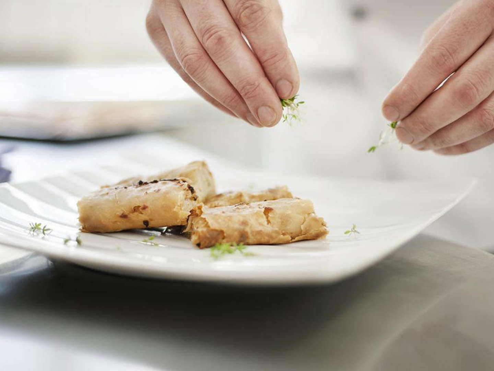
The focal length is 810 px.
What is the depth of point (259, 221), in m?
0.437
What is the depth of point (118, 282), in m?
0.402
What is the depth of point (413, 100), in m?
0.486
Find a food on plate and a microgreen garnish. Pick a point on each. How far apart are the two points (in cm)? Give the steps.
Food on plate: at (255, 223), depth ≈ 43.6 cm
Microgreen garnish: at (228, 249), depth ≈ 40.5 cm
Difference in the image plane ≈ 1.8 cm
Depth difference = 43.6 - 40.5 = 3.1 cm
Total distance = √(difference in the image plane² + depth difference²) = √(1.8² + 3.1²) = 3.6 cm
